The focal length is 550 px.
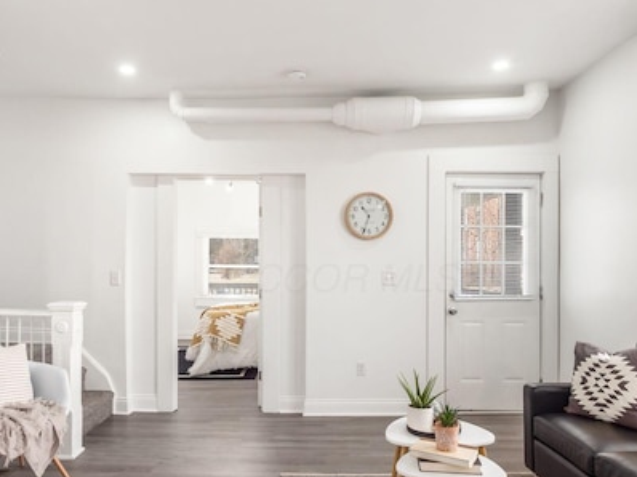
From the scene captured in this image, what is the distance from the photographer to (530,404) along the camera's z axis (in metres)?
2.84

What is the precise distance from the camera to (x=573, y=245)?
4.20 meters

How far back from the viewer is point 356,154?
4.61 metres

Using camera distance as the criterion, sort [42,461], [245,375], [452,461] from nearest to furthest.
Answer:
1. [452,461]
2. [42,461]
3. [245,375]

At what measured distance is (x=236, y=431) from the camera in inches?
159

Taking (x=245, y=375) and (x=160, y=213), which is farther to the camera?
(x=245, y=375)

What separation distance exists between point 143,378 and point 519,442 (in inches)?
120

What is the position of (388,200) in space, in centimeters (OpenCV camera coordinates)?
(58, -30, 457)

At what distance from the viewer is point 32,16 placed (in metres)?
3.37

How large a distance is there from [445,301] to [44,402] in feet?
9.63

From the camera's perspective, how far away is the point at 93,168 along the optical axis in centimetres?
475

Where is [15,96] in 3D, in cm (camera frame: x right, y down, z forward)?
(-246, -114, 481)

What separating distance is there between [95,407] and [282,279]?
5.59ft

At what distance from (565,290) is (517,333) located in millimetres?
522

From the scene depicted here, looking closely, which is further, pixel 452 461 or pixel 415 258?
pixel 415 258

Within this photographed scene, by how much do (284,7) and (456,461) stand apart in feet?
8.21

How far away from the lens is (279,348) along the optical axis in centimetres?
466

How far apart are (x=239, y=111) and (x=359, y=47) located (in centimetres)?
123

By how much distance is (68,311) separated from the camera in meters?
3.58

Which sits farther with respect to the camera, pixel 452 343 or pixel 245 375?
pixel 245 375

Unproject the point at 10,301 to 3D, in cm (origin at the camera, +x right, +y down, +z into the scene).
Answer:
(-252, 53, 473)

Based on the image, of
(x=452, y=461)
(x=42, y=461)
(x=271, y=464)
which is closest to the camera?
(x=452, y=461)

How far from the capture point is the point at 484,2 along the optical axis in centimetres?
303
